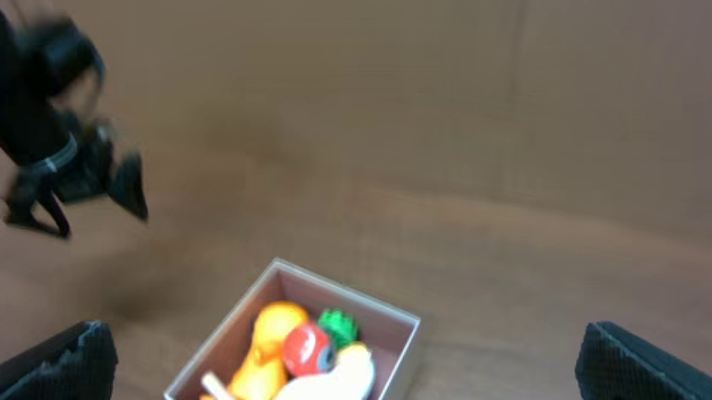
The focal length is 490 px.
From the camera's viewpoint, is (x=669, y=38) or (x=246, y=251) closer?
(x=669, y=38)

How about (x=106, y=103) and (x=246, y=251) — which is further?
(x=106, y=103)

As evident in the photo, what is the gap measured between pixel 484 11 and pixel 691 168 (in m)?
0.327

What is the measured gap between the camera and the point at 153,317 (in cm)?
67.2

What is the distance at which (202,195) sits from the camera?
2.814 ft

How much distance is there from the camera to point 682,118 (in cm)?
58.5

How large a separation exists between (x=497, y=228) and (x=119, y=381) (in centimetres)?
54.8

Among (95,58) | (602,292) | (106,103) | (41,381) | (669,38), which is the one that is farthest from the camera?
(106,103)

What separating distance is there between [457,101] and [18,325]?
0.695 m

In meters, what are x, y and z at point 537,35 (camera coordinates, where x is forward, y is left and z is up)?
(0.578, -0.217, 0.197)

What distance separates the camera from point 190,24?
0.758m

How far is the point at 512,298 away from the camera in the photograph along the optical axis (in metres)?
0.645

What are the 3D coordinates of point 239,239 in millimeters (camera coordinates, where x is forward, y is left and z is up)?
(769, 184, -61)

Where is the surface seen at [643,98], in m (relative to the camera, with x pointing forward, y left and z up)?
(0.585, -0.342, 0.121)

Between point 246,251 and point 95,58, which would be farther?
point 246,251

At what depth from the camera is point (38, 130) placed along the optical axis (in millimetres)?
438

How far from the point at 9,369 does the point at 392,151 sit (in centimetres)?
72.9

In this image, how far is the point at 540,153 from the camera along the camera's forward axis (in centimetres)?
68.9

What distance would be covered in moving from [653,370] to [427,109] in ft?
2.149

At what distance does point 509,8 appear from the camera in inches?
22.39

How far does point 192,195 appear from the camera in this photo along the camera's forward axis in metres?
0.860

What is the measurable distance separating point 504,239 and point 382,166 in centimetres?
22.6

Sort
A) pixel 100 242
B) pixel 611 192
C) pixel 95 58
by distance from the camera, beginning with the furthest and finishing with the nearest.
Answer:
pixel 100 242 → pixel 611 192 → pixel 95 58
